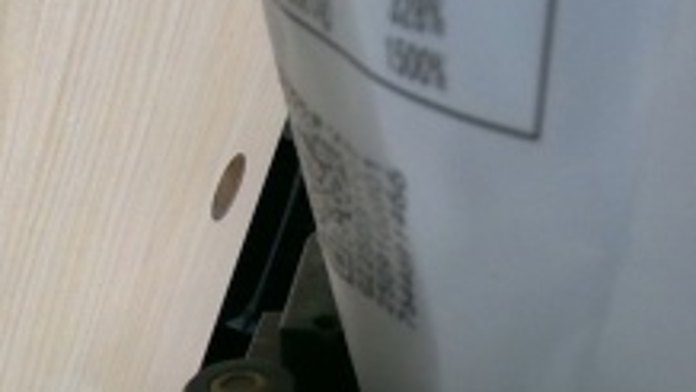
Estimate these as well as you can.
1. does the point at (65, 291) sit closer to the lens than the point at (589, 176) does
(Y/N)
N
2. Could you tell me how far apart the point at (352, 215) and the carton located at (553, 218) really are?
About 0.019 meters
3. What's the camera depth reading for the carton located at (553, 218)?
About 0.051 meters
4. What is the distance between the point at (589, 176) and the point at (11, 250), measured point to point?
About 0.255 meters
5. What's the front-to-back distance from the point at (352, 215) to the point at (43, 256), relative to the camera?
About 0.220 meters
